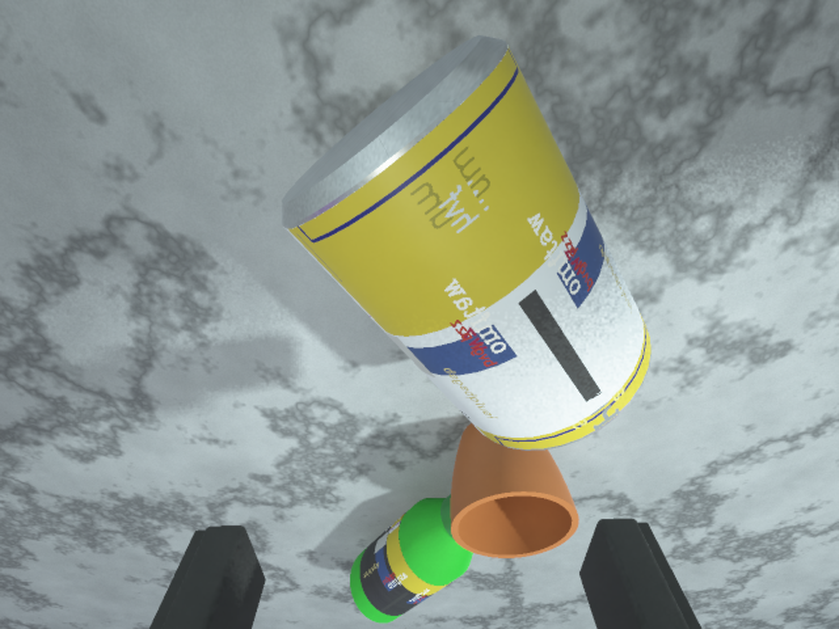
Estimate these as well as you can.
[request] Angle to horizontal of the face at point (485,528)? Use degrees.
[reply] 85
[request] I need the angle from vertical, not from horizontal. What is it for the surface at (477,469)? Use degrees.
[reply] 6
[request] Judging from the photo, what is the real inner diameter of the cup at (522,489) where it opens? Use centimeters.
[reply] 5
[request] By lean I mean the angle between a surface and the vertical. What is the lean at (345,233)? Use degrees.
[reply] 68
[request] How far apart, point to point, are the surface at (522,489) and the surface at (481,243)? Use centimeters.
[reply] 13
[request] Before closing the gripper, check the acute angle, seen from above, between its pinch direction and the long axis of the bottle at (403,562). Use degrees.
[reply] 57
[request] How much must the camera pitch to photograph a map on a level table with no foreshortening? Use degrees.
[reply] 35
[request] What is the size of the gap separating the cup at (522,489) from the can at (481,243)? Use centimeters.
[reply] 4
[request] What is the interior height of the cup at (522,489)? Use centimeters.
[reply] 5
